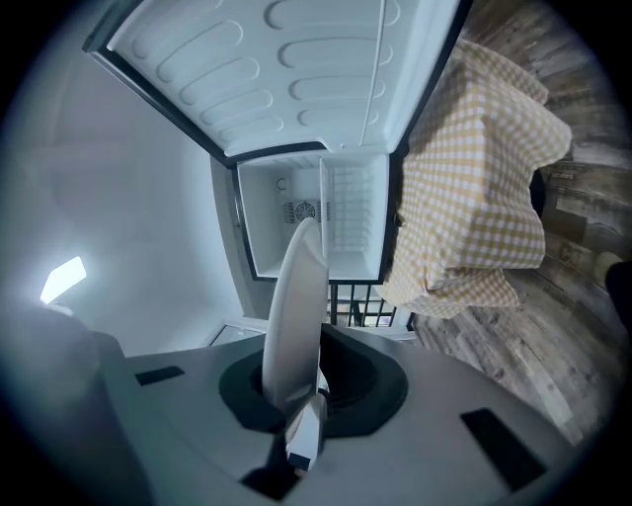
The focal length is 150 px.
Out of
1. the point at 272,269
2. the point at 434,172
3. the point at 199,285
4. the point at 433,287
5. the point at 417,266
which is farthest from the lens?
the point at 199,285

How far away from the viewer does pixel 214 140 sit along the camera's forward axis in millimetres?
251

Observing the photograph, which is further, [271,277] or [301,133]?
[271,277]

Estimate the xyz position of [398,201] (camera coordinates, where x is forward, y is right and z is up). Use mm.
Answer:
(377, 231, 149)

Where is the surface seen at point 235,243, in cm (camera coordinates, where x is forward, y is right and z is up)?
(170.7, -98.5, 13.0)

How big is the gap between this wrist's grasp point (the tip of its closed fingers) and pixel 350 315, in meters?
1.972

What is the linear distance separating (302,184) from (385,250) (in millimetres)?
399

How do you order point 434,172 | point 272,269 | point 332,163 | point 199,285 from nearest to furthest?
point 434,172 → point 332,163 → point 272,269 → point 199,285

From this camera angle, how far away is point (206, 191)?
1350 mm

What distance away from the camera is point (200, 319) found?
1682 millimetres

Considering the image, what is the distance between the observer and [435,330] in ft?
3.550

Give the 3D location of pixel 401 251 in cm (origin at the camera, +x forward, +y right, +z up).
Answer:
(38.1, 23.5, 0.7)

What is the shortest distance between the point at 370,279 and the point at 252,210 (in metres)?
0.448

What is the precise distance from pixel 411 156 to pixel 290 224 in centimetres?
50.1

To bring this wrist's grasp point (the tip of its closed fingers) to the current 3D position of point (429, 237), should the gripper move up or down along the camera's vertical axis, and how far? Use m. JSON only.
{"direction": "up", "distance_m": 0.084}

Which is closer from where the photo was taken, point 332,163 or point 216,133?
point 216,133

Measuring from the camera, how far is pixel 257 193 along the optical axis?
474 mm

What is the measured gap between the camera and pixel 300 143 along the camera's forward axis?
0.919 ft

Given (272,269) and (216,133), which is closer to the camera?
(216,133)

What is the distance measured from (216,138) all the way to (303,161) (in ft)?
0.808

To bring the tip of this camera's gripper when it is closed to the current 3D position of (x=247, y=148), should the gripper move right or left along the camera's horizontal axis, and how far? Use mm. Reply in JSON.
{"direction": "left", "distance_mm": 150}

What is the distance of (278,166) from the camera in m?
0.447

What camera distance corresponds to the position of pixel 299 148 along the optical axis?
30.2cm

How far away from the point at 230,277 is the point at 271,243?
1445 millimetres

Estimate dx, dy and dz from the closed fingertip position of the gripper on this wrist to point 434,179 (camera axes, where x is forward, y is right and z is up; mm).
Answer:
(113, 225, 192)

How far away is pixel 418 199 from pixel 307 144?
271 millimetres

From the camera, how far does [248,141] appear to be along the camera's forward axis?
270 mm
